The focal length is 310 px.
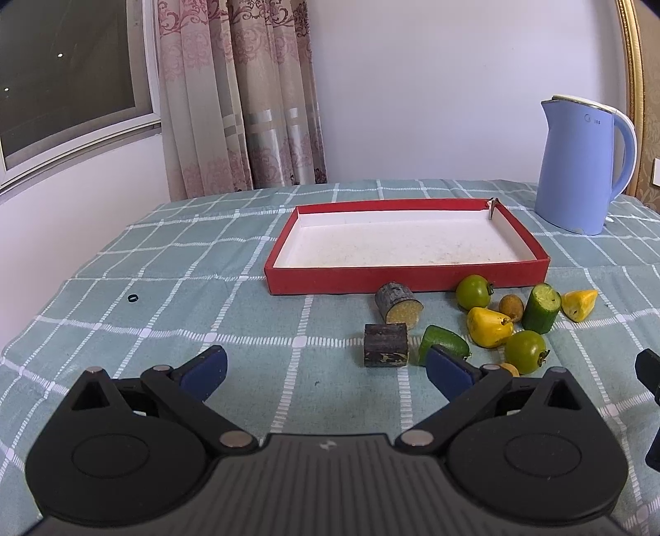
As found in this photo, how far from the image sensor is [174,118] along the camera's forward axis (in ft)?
2.507

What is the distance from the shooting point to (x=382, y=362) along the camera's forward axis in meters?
0.224

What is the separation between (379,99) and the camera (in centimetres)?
113.2

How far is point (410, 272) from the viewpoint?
295 millimetres

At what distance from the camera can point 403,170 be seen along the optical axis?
126.4cm

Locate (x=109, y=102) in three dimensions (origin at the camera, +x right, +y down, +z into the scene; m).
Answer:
(-0.674, -0.533, 0.663)

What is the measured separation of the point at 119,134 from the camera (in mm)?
707

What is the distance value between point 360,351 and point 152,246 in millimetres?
435

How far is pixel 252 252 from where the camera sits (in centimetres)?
42.4

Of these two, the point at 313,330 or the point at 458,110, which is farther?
the point at 458,110

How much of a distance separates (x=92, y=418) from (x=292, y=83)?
1.227 m

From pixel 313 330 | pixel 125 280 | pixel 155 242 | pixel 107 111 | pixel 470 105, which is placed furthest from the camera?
pixel 470 105

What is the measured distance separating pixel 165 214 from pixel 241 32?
61.9 cm

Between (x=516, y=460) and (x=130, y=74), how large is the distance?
1150mm

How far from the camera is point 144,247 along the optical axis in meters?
0.493

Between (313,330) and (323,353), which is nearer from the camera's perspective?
(323,353)

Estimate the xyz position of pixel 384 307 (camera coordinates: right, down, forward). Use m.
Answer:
(0.050, 0.029, 0.266)

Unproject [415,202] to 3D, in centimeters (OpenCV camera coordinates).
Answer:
(13.4, -11.0, 44.8)

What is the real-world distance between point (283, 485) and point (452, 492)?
31 mm

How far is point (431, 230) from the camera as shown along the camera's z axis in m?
0.427

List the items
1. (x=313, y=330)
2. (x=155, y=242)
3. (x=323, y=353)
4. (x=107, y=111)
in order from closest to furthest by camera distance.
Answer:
(x=323, y=353) → (x=313, y=330) → (x=155, y=242) → (x=107, y=111)

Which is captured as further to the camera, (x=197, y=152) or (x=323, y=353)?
(x=197, y=152)

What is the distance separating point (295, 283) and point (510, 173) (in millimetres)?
1207
